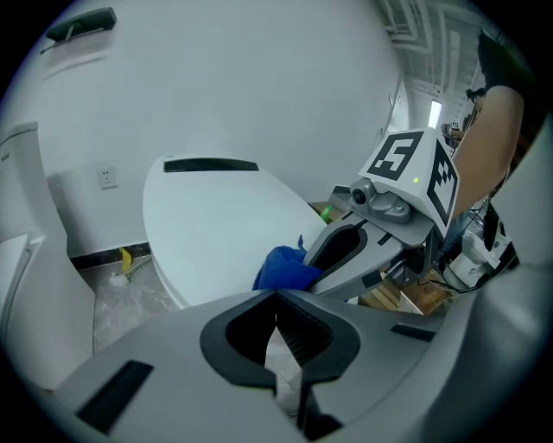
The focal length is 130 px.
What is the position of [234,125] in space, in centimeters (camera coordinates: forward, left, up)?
(49.5, 18.6, 43.6)

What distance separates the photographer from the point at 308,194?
3.633ft

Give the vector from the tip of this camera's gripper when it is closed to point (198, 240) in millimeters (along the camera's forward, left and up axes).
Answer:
(69, 125, 26)

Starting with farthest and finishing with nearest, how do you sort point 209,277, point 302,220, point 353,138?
point 353,138, point 302,220, point 209,277

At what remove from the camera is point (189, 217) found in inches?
7.99

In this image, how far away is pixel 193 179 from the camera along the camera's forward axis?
11.17 inches

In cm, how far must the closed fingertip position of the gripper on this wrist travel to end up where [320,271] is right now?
4.0

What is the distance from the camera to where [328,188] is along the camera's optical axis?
124.6cm

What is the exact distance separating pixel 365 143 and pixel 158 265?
1860mm

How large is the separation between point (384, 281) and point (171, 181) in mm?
1183

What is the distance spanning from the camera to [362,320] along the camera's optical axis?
0.048 metres

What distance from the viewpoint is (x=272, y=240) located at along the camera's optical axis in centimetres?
23.9

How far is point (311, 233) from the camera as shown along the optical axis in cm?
29.8

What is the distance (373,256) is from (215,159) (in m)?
0.437

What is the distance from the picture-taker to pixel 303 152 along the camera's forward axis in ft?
2.654

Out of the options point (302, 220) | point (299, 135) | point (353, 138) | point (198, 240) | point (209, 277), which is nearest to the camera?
point (209, 277)

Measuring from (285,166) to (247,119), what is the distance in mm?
366

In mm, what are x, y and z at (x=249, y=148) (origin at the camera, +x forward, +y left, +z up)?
(599, 135, 375)

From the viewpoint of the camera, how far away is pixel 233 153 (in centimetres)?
56.9

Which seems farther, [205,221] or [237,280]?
[205,221]

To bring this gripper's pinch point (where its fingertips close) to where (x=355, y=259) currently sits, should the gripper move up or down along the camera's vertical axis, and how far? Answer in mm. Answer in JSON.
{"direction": "up", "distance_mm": 22}

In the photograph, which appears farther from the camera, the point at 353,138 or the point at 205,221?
the point at 353,138

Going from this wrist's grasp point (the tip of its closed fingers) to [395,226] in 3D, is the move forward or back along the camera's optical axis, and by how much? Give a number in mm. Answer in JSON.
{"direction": "back", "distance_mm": 24}

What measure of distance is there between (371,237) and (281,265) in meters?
0.086

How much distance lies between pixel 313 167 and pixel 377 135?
4.146ft

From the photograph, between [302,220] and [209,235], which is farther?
[302,220]

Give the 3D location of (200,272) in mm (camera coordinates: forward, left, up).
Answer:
(148, 96, -63)
